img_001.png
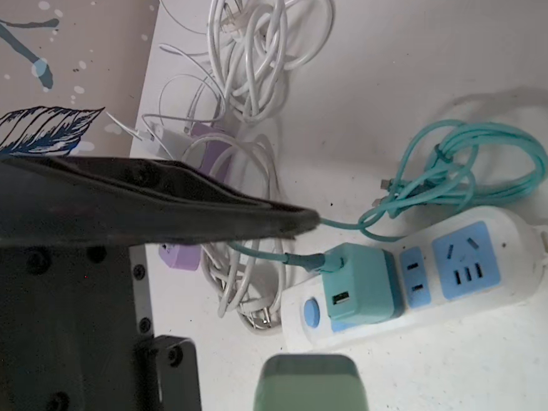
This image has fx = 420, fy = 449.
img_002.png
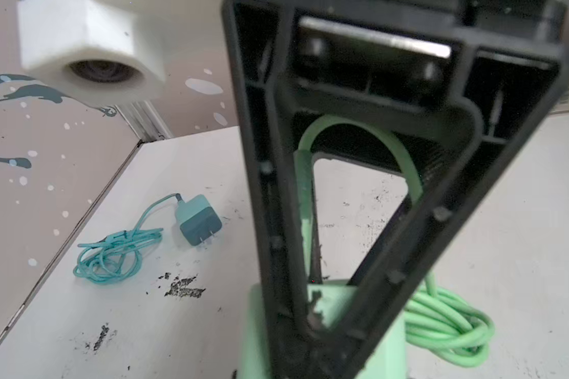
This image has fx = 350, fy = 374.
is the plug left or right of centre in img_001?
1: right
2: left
1
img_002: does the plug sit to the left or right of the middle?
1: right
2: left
2
